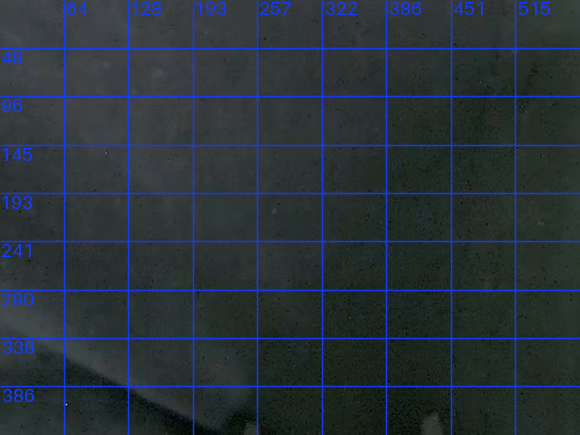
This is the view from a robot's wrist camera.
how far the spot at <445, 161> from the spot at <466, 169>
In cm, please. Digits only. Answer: 0.4
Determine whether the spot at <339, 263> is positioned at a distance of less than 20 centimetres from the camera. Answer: yep
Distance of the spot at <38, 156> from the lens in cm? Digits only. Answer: 8.9
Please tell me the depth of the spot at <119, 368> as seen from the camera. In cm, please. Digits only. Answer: 9.6
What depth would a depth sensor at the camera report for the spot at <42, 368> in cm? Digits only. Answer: 9.8
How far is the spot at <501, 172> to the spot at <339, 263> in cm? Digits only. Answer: 2.9
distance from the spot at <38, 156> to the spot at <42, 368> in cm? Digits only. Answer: 3.2
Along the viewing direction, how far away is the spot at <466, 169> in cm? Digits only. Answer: 8.8
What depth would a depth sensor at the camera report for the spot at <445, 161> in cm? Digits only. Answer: 8.8
